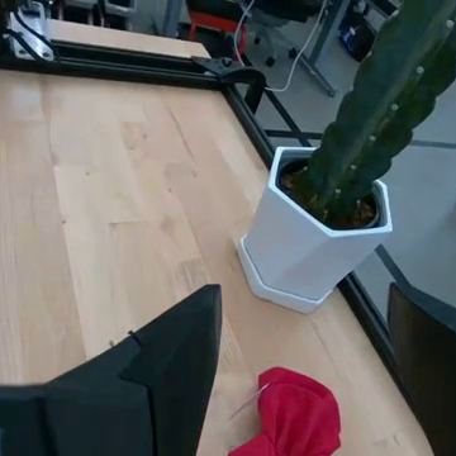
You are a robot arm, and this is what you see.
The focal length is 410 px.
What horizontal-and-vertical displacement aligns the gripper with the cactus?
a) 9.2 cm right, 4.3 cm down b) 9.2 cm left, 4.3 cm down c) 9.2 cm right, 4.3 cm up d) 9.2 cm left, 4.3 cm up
c
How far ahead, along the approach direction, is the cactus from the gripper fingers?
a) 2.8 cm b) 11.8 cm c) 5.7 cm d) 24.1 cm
d
